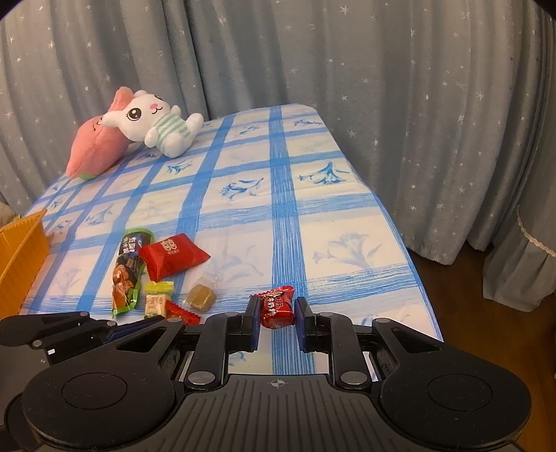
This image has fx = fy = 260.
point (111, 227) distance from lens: 33.1 centimetres
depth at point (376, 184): 84.1 centimetres
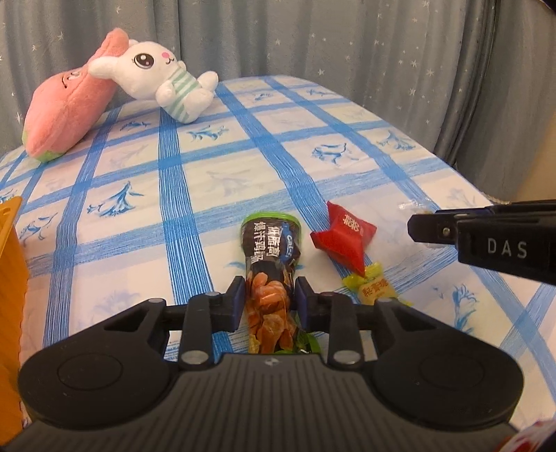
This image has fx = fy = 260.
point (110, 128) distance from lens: 37.8 centimetres
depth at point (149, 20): 37.9 centimetres
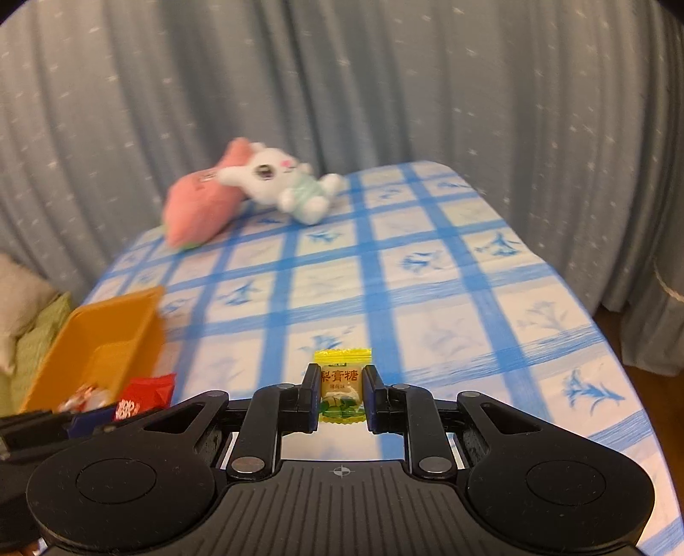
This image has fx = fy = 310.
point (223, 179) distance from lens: 47.8 centimetres
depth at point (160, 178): 72.1 centimetres
